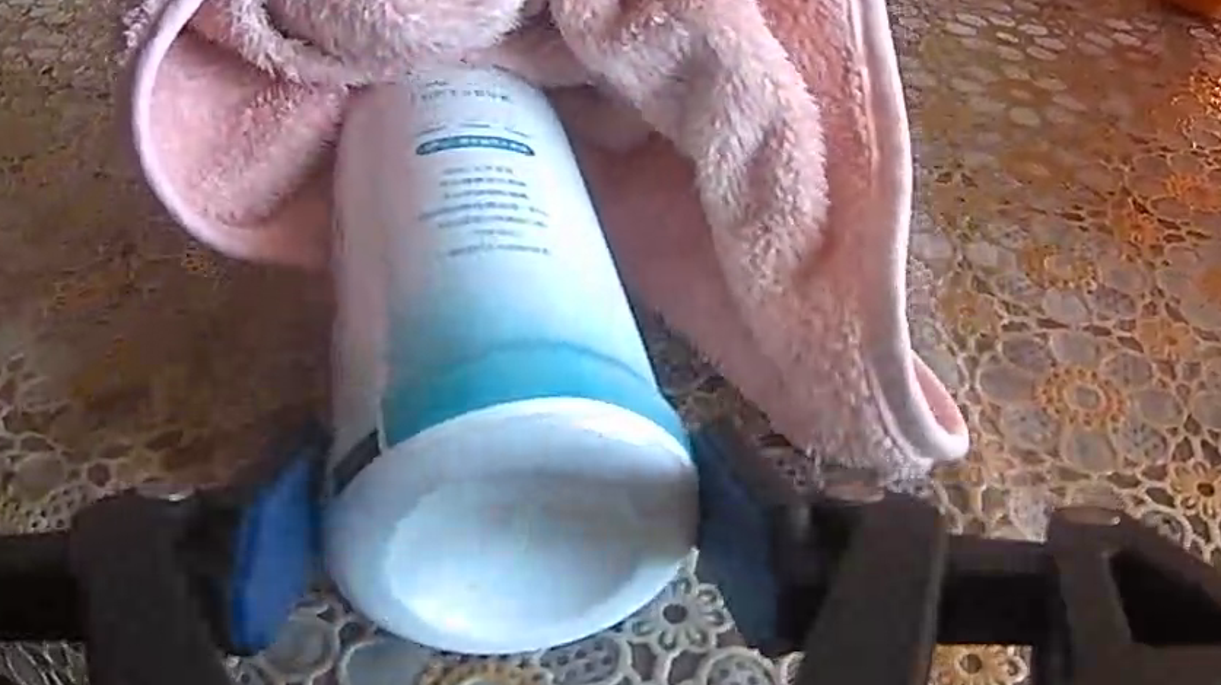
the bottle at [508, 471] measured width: 1.6 inches
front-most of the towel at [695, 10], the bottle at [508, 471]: the bottle
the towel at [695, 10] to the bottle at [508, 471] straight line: 3.7 inches
